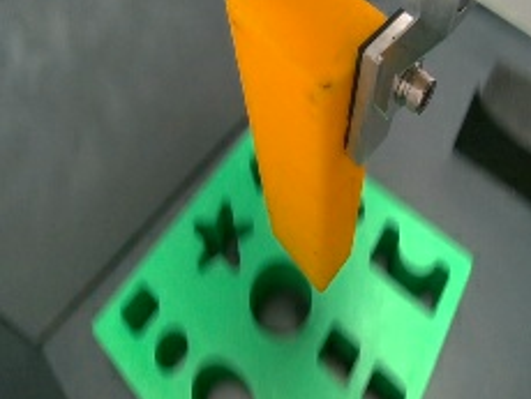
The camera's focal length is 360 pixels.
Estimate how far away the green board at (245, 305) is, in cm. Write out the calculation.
Actual size ≈ 24.5 cm
Opposite edges: (139, 265), (428, 376)
Apparent size = √((428 − 139)² + (376 − 265)²) = 310 px
Depth = focal length × actual size ÷ apparent size = 360 × 24.5 ÷ 310 = 28.5 cm
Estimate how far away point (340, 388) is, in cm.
26.7
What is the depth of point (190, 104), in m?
0.411
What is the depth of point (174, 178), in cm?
40.4
